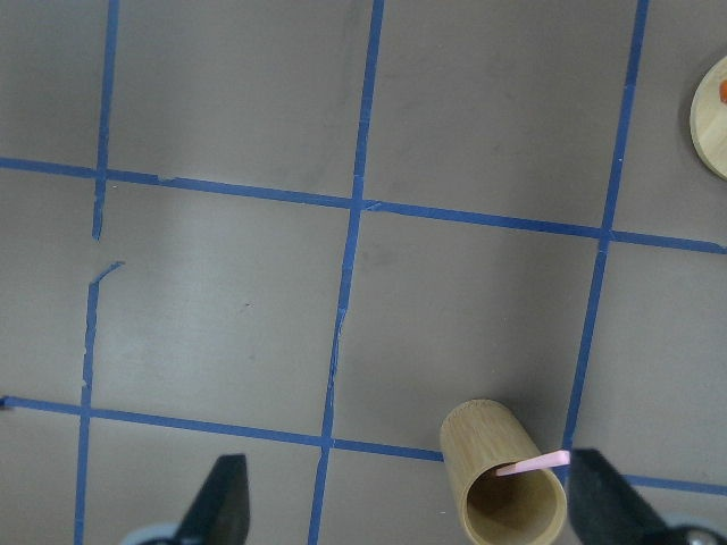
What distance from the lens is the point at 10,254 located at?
515 millimetres

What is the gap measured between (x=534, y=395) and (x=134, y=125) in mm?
463

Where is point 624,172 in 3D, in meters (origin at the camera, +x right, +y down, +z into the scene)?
(0.240, -0.094, 0.491)

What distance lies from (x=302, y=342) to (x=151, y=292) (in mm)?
155

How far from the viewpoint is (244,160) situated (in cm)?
49.8

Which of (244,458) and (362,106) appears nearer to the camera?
(362,106)

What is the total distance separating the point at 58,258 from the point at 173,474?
244mm

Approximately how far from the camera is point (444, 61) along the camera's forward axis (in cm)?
48.3

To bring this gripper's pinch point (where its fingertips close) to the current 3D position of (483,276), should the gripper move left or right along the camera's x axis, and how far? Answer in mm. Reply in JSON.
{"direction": "right", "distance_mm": 101}

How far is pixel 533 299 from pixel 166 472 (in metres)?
0.406

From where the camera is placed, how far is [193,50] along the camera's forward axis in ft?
1.600

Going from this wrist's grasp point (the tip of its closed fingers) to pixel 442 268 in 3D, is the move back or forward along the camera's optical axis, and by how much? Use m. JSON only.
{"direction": "forward", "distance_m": 0.346}

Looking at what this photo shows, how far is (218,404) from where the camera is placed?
0.527 m

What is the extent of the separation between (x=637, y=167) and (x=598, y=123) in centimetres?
5.6

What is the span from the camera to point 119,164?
502 mm

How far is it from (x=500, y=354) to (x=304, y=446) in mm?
215

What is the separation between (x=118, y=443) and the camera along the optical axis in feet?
1.756

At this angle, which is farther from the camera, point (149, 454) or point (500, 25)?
point (149, 454)

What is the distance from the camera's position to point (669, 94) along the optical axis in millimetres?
482

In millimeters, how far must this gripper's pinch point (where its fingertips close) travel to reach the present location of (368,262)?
353

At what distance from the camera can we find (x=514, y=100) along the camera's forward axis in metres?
0.486

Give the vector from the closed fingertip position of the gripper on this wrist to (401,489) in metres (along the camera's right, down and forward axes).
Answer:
(0.024, 0.162, 0.373)

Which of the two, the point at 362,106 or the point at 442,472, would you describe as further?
the point at 442,472

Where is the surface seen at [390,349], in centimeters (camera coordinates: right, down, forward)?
(2.4, 7.5, 51.7)

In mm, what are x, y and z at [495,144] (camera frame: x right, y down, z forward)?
(121, -119, 491)
